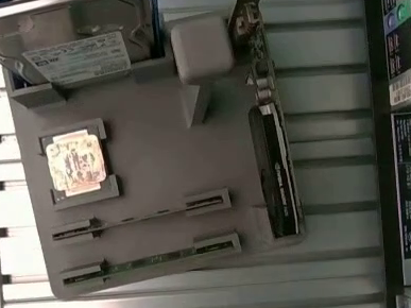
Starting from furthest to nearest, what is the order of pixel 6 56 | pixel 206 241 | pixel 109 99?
pixel 109 99
pixel 206 241
pixel 6 56

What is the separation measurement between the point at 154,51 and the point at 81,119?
87mm

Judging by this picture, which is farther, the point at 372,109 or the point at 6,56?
the point at 372,109

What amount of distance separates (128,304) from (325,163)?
208 mm

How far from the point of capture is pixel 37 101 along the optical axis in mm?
333

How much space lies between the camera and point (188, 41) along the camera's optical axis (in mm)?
219

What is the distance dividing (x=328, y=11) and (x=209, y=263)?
24.2 centimetres

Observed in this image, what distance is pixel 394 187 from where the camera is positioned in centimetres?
35.3

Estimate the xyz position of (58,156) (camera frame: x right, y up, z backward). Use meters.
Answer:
(-0.117, -0.002, -0.330)

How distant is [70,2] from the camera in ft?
0.70

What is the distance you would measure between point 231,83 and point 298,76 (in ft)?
0.20

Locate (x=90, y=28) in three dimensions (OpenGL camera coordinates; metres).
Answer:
(-0.067, 0.072, -0.247)

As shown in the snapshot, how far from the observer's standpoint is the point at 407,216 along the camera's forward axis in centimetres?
34.6

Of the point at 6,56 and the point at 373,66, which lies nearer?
the point at 6,56

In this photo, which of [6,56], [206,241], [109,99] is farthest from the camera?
[109,99]

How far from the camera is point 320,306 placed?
1.155 feet

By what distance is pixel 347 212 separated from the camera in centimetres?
36.3

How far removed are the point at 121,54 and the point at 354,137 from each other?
0.21m

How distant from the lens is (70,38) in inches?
9.90

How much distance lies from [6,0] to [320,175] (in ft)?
0.88

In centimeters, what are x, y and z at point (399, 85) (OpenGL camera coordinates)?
(15.2, 5.3, -34.0)

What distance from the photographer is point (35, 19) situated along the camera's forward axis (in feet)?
0.72

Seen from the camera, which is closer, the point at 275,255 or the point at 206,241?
the point at 206,241
